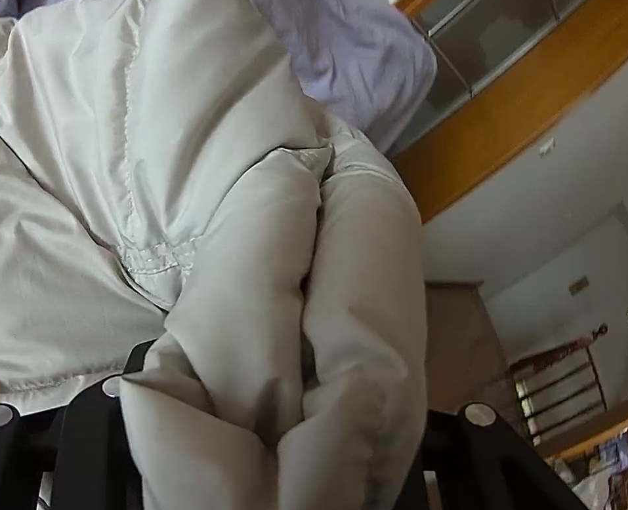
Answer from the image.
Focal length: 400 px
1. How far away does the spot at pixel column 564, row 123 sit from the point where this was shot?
Approximately 1.29 m
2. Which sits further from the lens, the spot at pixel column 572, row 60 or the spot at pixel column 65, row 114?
The spot at pixel column 572, row 60
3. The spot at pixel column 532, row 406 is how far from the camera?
Approximately 3.44 m
